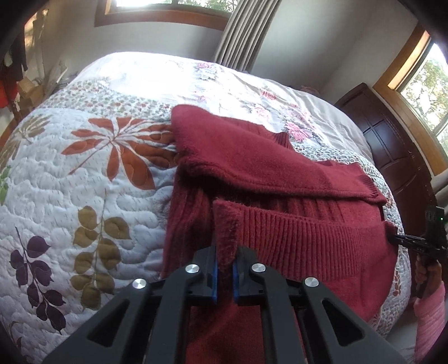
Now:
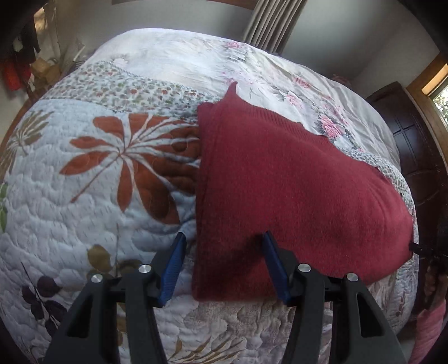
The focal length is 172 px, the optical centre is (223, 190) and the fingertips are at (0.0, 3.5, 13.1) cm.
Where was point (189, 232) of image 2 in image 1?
[162, 195]
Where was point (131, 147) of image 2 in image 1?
[119, 136]
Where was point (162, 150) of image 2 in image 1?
[142, 138]
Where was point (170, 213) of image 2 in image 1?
[147, 181]
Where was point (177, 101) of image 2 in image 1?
[153, 112]
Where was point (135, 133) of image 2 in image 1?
[122, 128]
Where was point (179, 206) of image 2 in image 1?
[155, 176]
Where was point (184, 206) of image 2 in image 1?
[159, 176]
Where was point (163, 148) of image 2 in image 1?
[143, 137]
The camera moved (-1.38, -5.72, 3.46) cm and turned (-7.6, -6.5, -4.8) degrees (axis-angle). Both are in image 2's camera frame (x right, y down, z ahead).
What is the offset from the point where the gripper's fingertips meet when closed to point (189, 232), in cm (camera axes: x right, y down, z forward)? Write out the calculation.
In image 1: (162, 195)
Lens distortion: small
Without the rotation = (162, 195) rotated by (7.6, 6.5, 4.8) degrees = (184, 168)
Shift in y = 168 - 232 = -64 px
Pixels from centre = 168 - 190 = -22 px
Depth = (focal length * move down - pixels from centre * move ahead) / shift = (172 * (-5.72) - (-22) * 3.46) / (-64) = (-983.84 - (-76.12)) / (-64) = -907.72 / (-64) = 14.2 cm
Right of the camera ~ -2.9 cm
Down from the camera ~ 3.6 cm
From the fingertips = (right, down, depth) - fingertips = (-2.9, 3.6, 14.2) - (0.0, 3.5, 13.1) = (-2.9, 0.1, 1.1) cm
Between the fingers? maybe
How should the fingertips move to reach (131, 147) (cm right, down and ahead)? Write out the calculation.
In image 1: (119, 136)
Lens distortion: too large to triangulate
Depth by eye ~ 14.0 cm
Right of the camera ~ -8.5 cm
Down from the camera ~ -4.0 cm
From the fingertips = (right, down, depth) - fingertips = (-8.5, -4.0, 14.0) - (0.0, 3.5, 13.1) = (-8.5, -7.5, 0.9) cm
Between the fingers? no
